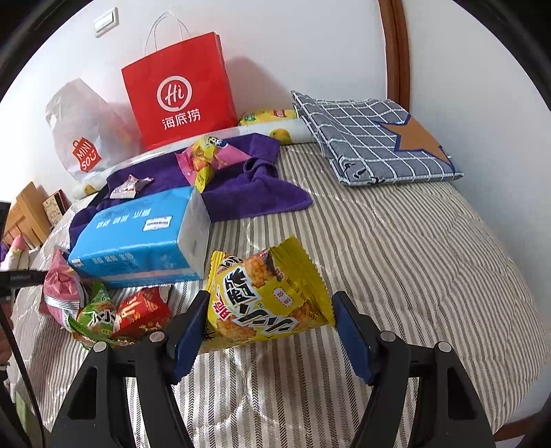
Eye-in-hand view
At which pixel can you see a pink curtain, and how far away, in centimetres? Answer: I don't see a pink curtain.
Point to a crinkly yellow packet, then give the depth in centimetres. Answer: (269, 300), 8.7 cm
